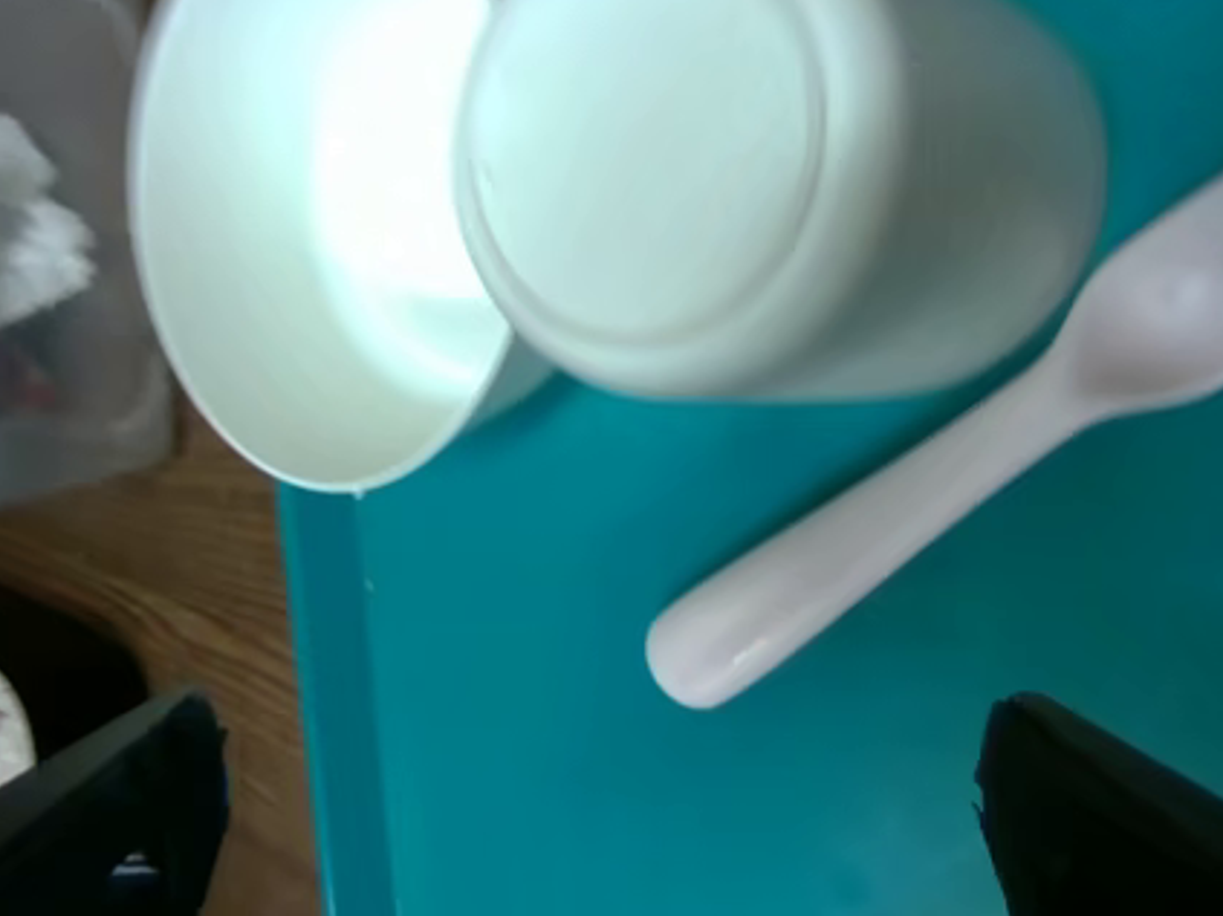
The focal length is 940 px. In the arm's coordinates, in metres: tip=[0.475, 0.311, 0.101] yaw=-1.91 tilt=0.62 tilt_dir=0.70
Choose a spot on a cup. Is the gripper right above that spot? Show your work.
Cup: pixel (756, 157)
Where the gripper would land: (865, 535)
Offset right in the picture: about 0.008 m, ignoring height (the point only appears left of the landing spot because of the viewpoint)
Offset up in the picture: about 0.059 m
Picture right, in the arm's axes = (cos(yaw), sin(yaw)) = (cos(-1.91), sin(-1.91)) = (-0.333, -0.943)
Picture up, in the arm's axes = (-sin(yaw), cos(yaw)) = (0.943, -0.333)
Move = offset right * picture right + offset up * picture up = 0.008 * (-0.333, -0.943) + 0.059 * (0.943, -0.333) = (0.053, -0.027) m
New position = tip + move = (0.475, 0.311) + (0.053, -0.027) = (0.528, 0.284) m
Distance to move = sqrt(0.053^2 + (-0.027)^2) = 0.059 m
Lined up (within 0.02 m)? 0.059 >= 0.02, so no
